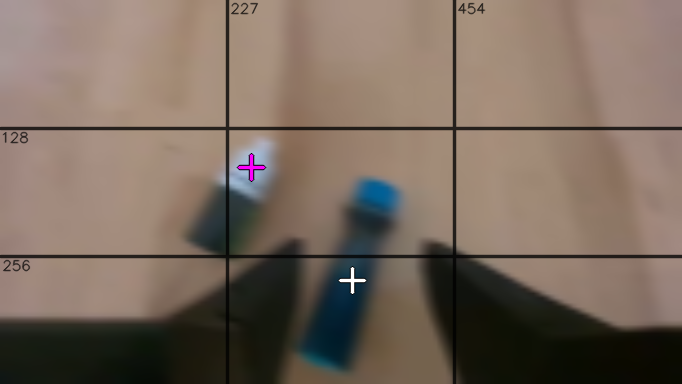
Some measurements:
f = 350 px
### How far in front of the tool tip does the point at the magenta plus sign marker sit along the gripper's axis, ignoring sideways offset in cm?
Looks like 3.1 cm.

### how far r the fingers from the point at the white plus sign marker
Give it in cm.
Approximately 1.3 cm.

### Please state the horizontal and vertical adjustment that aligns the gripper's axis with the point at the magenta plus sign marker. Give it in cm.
You'd go 4.3 cm to the left and 1.9 cm up.

